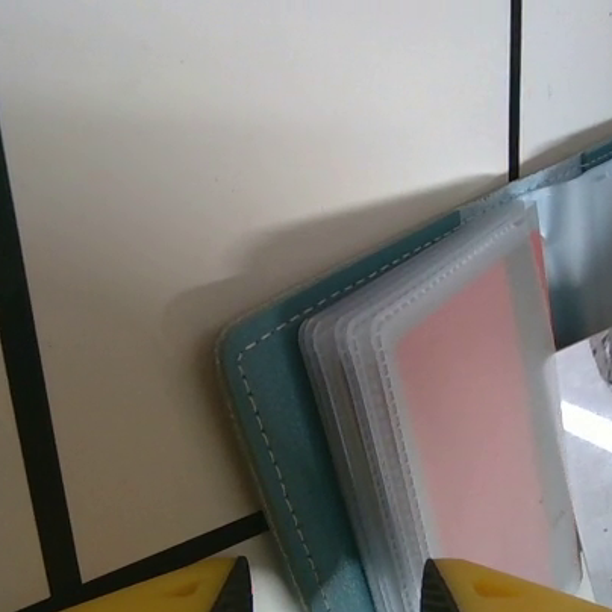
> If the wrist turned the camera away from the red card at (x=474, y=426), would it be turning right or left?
Left.
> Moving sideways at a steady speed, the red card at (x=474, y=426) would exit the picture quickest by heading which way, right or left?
Right.
